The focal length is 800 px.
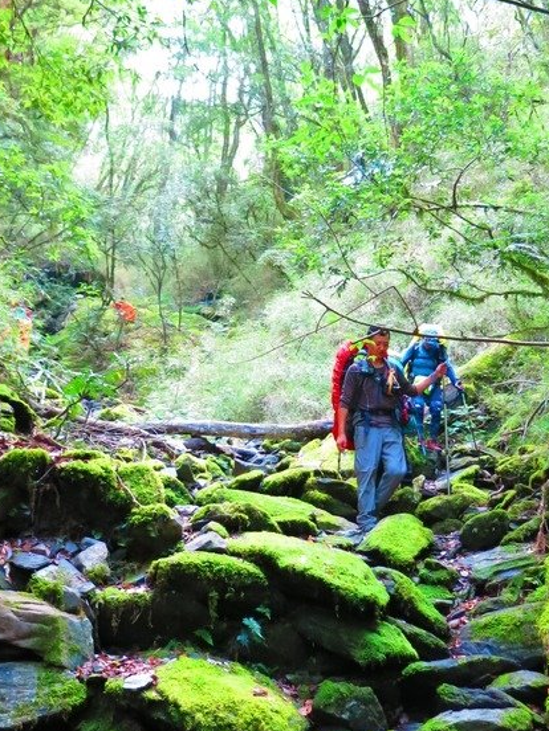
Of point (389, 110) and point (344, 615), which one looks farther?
point (389, 110)

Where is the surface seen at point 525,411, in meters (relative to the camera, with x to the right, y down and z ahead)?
(3.26, 0.59, 10.10)

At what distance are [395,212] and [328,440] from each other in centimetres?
357

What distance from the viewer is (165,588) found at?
20.2 ft

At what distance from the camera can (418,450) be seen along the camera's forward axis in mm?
10741

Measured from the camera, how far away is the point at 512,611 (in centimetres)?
670

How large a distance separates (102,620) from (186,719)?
4.47ft

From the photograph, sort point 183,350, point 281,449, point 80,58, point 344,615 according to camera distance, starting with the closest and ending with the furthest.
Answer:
1. point 344,615
2. point 80,58
3. point 281,449
4. point 183,350

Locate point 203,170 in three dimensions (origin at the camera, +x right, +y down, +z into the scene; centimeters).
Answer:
(-224, -629, 2576)

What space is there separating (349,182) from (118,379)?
475cm

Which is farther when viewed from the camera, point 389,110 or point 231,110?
point 231,110

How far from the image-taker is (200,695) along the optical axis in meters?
5.19

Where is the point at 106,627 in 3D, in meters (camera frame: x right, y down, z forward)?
(-1.23, 1.94, 6.10)

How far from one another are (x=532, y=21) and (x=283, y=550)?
14.4m

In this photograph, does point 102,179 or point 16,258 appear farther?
point 102,179

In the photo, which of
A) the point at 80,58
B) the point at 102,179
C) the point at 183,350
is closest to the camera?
the point at 80,58

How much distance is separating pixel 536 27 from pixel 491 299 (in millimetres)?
7745

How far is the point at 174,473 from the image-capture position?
30.5 feet

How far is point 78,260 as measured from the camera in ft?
74.6

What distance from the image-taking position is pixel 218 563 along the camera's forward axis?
622cm

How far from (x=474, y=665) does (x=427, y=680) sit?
1.28 ft

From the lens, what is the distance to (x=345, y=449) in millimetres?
9486

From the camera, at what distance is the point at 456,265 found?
11068 millimetres
